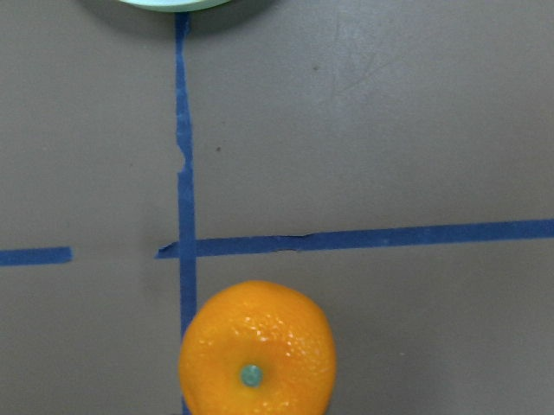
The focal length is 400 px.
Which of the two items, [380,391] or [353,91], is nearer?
[380,391]

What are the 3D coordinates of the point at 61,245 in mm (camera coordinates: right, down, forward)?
(-131, 24, 241)

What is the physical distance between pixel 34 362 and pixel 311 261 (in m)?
0.174

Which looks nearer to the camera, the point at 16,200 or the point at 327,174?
the point at 327,174

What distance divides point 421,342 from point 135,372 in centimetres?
15.8

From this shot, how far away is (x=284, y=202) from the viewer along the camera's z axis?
227 mm

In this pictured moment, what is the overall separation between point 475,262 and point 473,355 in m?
0.048

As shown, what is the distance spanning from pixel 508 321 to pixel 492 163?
83 mm

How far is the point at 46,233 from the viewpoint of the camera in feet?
0.796

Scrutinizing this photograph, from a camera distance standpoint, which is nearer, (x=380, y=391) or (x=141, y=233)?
(x=380, y=391)

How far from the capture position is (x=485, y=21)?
225mm

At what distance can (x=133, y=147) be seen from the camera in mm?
242

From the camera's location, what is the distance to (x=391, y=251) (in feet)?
0.712

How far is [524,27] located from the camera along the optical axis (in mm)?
222

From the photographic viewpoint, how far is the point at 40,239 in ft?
0.797

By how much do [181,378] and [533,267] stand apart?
184 millimetres

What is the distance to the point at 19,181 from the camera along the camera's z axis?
249 millimetres

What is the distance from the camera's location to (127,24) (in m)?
0.252

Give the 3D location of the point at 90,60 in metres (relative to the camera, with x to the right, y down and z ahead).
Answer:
(-0.118, -0.092, 0.252)

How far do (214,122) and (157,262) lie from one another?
89 millimetres

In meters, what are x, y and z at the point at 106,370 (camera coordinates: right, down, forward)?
(-0.098, 0.094, 0.229)
